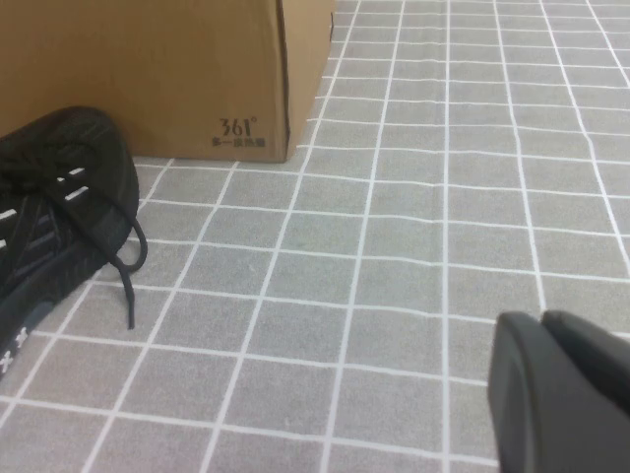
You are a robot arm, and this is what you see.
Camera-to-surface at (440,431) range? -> 25.0 centimeters
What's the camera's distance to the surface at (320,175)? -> 40.0 centimeters
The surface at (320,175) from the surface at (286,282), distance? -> 10.5 centimeters
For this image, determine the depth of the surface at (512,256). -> 33.2 centimeters
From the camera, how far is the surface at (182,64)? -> 37.2 centimeters
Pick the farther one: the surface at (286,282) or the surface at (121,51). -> The surface at (121,51)
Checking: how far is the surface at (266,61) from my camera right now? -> 36.1 centimeters
